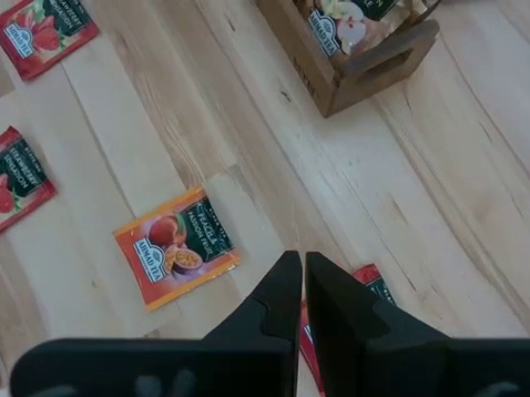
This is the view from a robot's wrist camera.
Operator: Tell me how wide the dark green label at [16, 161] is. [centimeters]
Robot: About 2.5 centimeters.
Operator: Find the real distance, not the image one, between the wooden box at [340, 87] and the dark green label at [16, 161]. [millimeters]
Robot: About 252 millimeters.
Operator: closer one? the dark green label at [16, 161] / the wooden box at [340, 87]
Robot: The wooden box.
